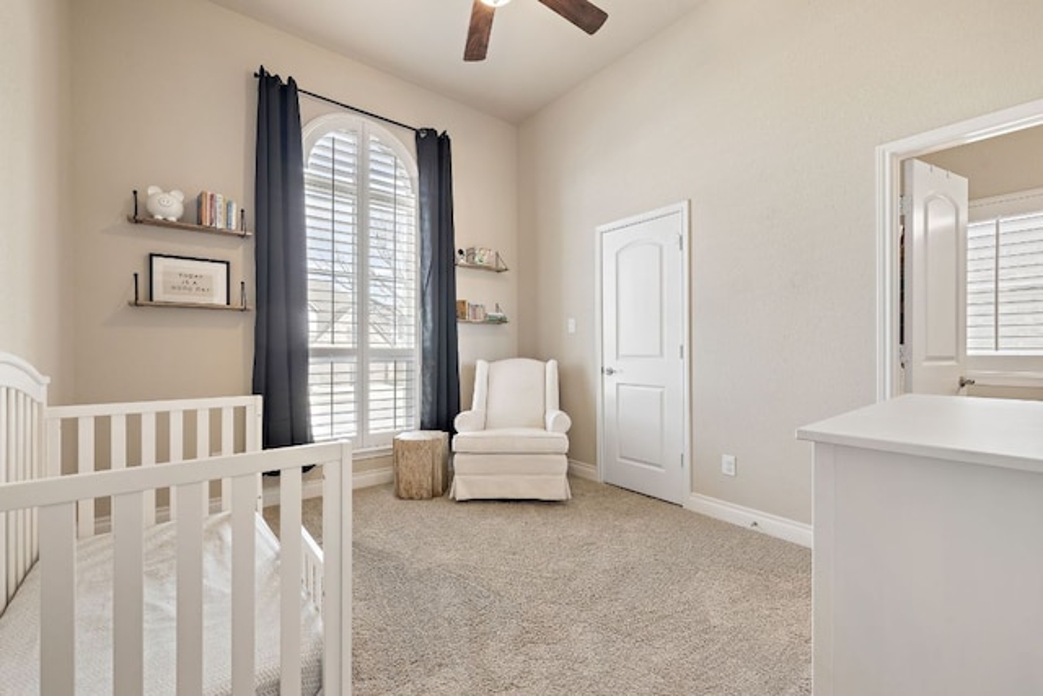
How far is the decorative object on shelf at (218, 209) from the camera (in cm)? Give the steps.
Edges: (196, 211), (244, 211)
Real size ≈ 27.9 cm
Size in pixels = 244 - 196 = 48 px
Focal length ≈ 480 px
Depth = focal length · real size / size in pixels = 480 · 27.9 / 48 = 279.0 cm
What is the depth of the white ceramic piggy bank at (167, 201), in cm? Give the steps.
Edges: (145, 203), (183, 203)
Real size ≈ 21.0 cm
Size in pixels = 183 - 145 = 38 px
Depth = focal length · real size / size in pixels = 480 · 21.0 / 38 = 265.3 cm
